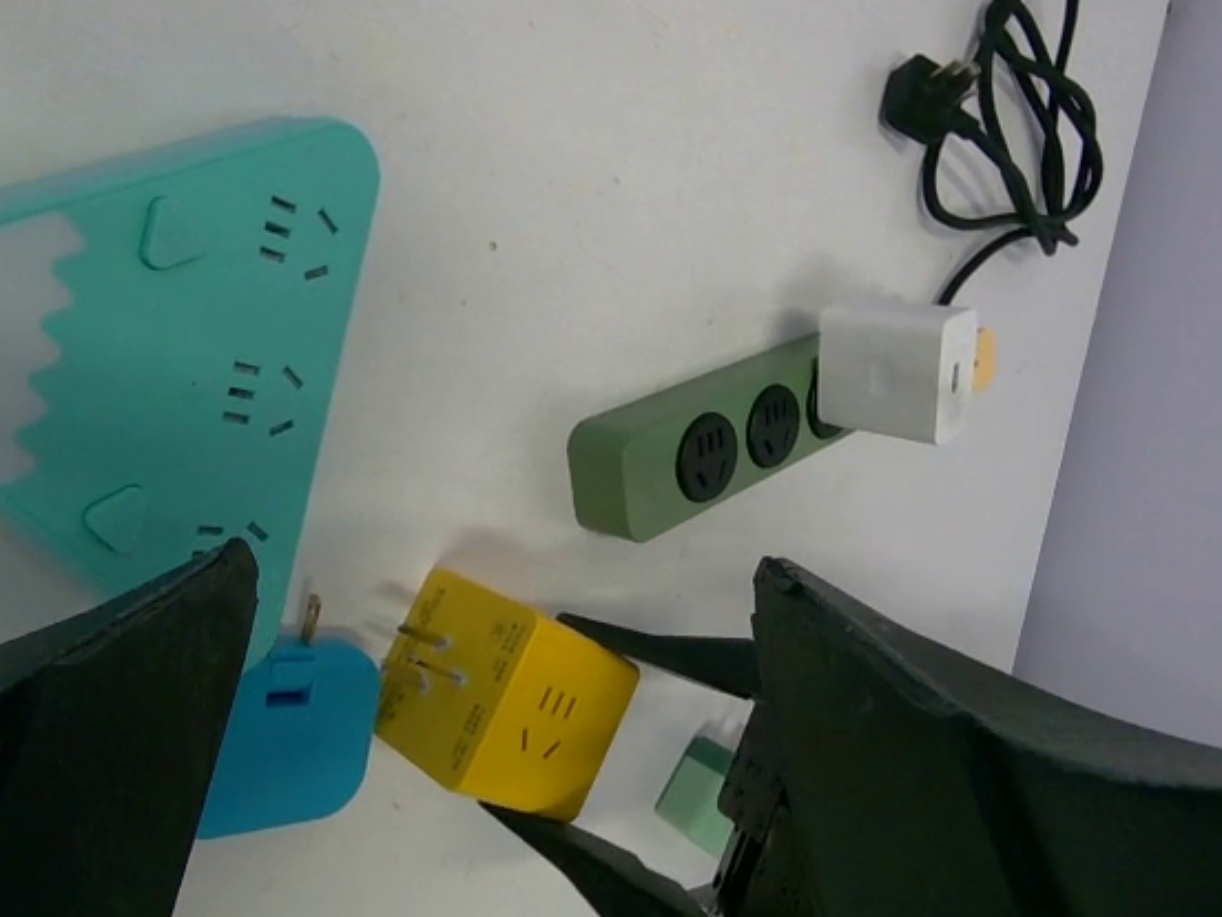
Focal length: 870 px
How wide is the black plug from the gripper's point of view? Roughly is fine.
4 cm
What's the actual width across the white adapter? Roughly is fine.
6 cm
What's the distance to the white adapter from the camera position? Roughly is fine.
36 cm
